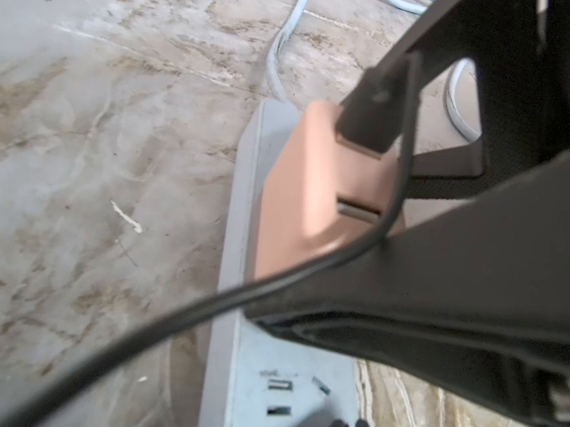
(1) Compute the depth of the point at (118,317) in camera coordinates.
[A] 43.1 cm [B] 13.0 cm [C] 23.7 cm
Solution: B
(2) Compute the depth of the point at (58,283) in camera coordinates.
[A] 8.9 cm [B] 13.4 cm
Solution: B
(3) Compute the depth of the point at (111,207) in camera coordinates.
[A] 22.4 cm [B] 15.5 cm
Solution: B
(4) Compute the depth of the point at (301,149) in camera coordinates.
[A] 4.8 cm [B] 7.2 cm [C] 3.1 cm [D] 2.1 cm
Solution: B
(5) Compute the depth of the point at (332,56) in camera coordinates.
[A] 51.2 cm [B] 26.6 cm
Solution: B
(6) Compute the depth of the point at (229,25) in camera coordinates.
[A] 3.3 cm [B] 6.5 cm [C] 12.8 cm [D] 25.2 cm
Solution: D
